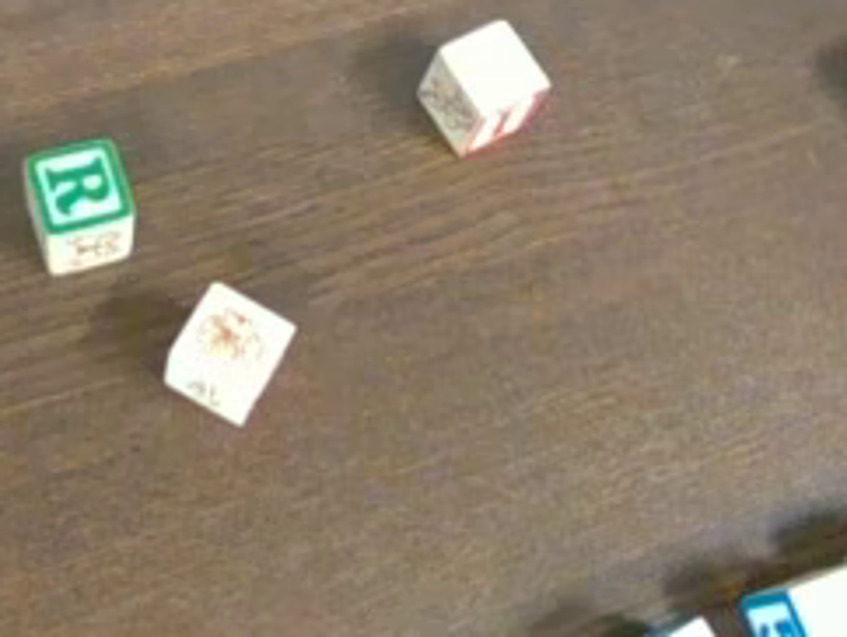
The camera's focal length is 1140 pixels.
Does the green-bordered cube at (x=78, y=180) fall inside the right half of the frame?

no

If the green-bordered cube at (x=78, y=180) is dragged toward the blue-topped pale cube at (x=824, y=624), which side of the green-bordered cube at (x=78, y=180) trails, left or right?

left

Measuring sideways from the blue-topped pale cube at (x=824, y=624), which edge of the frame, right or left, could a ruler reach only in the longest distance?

left

